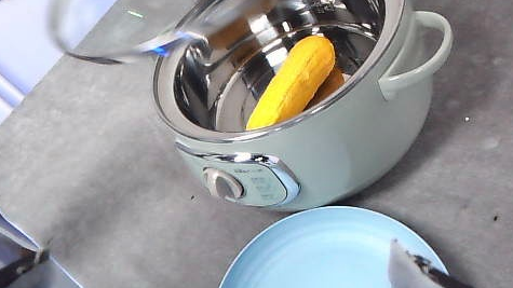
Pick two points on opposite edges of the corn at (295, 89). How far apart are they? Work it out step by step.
True size ≈ 4.0 cm
Endpoints: (276, 76), (310, 99)
Size in pixels = sqrt((310 - 276)^2 + (99 - 76)^2) = 41 px
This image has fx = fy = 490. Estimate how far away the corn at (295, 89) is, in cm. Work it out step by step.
Depth = focal length * true size / size in pixels = 490 * 4.0 / 41 = 47.8 cm
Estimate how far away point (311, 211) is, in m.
0.445
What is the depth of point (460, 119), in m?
0.456
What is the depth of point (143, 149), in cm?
65.2
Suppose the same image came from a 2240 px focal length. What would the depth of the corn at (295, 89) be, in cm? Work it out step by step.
Depth = focal length * true size / size in pixels = 2240 * 4.0 / 41 = 218.5 cm
